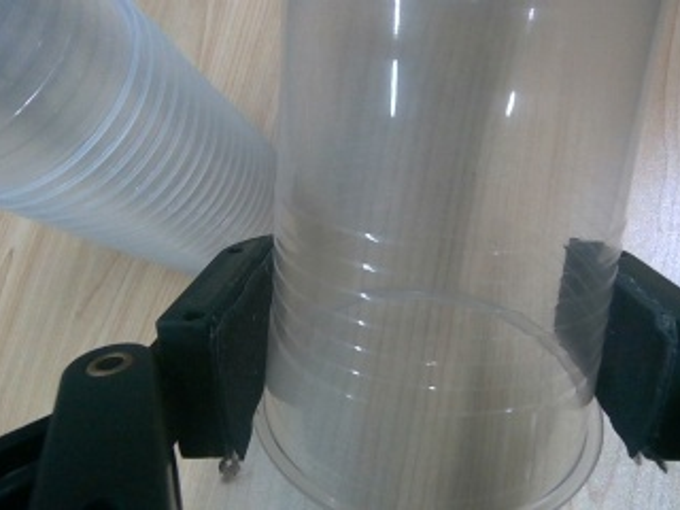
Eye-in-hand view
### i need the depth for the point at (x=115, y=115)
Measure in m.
0.124 m

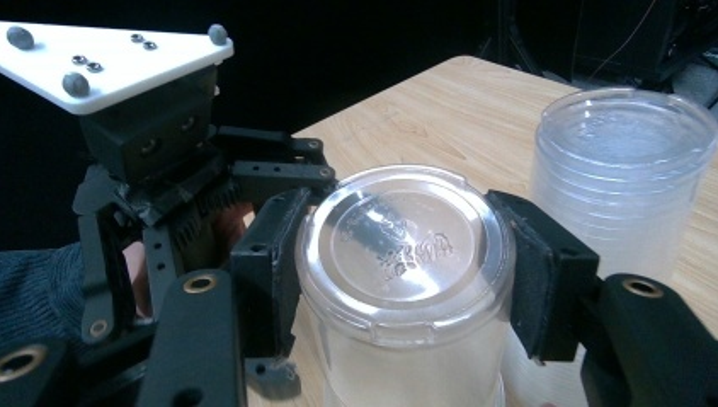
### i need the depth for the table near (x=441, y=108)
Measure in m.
0.519 m

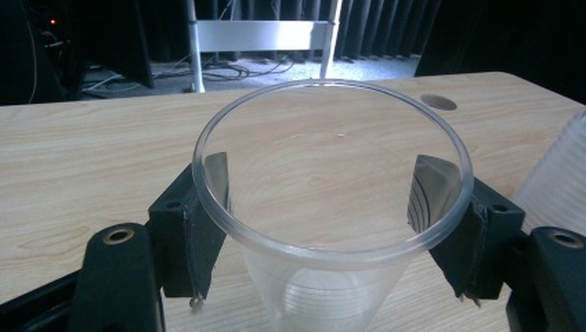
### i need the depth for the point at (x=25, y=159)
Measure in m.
0.244 m

